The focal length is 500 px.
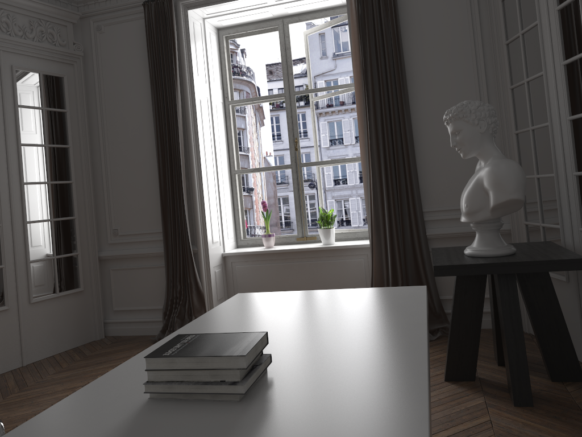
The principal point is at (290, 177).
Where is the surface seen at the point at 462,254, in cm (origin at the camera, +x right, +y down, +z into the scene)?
(105, 46, 306)

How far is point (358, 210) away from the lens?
25.7ft

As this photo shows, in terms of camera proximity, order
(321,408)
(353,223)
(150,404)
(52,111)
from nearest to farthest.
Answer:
(321,408) → (150,404) → (52,111) → (353,223)

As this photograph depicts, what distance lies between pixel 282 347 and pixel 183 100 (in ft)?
11.6

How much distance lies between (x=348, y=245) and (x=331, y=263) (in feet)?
0.82

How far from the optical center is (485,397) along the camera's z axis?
2.76 meters

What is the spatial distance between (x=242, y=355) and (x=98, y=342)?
403 cm

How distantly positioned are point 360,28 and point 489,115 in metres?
1.62

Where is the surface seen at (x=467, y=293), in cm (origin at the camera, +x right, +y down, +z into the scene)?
(105, 69, 300)

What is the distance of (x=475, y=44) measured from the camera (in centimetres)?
405

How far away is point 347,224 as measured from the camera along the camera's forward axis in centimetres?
788

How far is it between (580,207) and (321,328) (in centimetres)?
209

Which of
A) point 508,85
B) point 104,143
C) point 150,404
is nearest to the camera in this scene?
point 150,404

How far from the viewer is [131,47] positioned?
4.85 meters

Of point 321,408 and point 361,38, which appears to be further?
point 361,38

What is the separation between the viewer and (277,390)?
1.20m

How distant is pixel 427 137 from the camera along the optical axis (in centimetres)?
414

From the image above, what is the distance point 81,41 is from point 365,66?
285cm

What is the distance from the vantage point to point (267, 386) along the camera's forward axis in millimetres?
1234

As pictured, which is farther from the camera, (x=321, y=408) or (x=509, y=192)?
(x=509, y=192)

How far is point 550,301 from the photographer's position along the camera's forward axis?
113 inches

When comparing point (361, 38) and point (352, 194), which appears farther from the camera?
point (352, 194)

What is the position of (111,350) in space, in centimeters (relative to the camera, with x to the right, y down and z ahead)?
(-155, 150, 435)
